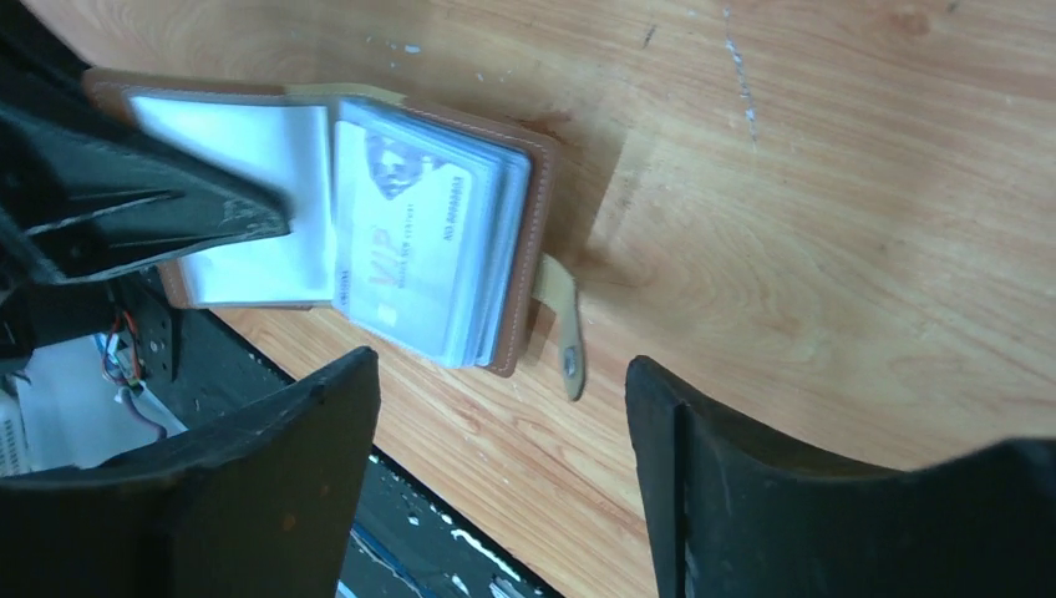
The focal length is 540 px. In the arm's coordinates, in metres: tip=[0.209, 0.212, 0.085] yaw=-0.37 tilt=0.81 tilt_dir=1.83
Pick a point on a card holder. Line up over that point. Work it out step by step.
Card holder: pixel (541, 279)
Spot straight below the gripper: (605, 303)
Gap right in the picture ~ -0.025 m
Gap up in the picture ~ 0.009 m
Picture right, in the arm's axes = (cos(yaw), sin(yaw)) = (cos(-0.37), sin(-0.37)) = (0.932, -0.362)
Picture up, in the arm's axes = (-sin(yaw), cos(yaw)) = (0.362, 0.932)
Move = gap right * picture right + gap up * picture up = -0.025 * (0.932, -0.362) + 0.009 * (0.362, 0.932) = (-0.020, 0.017) m
Goal = tip + move = (0.209, 0.212) + (-0.020, 0.017) = (0.189, 0.229) m
Length of the move = sqrt((-0.020)**2 + 0.017**2) = 0.026 m
Lined up to begin with (within 0.02 m)? 0.026 >= 0.02, so no
